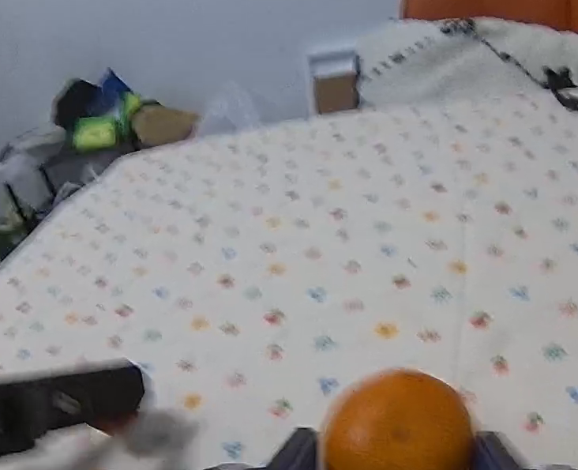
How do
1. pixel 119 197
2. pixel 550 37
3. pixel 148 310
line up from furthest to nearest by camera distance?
1. pixel 550 37
2. pixel 119 197
3. pixel 148 310

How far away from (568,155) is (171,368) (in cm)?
25.0

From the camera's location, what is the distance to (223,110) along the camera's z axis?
63.85 inches

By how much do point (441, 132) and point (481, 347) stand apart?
0.728 ft

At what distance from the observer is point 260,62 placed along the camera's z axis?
175.4 cm

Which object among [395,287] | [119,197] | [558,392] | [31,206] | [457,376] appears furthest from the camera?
[31,206]

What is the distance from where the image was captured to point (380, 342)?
0.225m

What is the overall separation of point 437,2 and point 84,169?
1.416 metres

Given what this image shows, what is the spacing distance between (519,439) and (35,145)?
6.516 feet

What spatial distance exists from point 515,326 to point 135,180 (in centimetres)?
35.2

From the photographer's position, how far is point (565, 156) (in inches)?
12.55

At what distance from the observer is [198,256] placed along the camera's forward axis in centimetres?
33.0

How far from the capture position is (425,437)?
0.125 m

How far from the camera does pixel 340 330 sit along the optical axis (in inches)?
9.41

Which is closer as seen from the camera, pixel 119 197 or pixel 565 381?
pixel 565 381

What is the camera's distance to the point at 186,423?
0.217 metres

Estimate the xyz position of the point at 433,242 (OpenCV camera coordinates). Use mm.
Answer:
(68, 3, 276)

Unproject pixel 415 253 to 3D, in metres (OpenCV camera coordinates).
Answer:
(0.059, 0.009, 0.273)

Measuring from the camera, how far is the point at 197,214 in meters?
0.382

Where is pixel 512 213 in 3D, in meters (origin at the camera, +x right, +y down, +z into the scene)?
(0.110, -0.012, 0.279)

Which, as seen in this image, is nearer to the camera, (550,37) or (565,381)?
(565,381)

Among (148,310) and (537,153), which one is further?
(537,153)

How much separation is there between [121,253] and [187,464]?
192mm
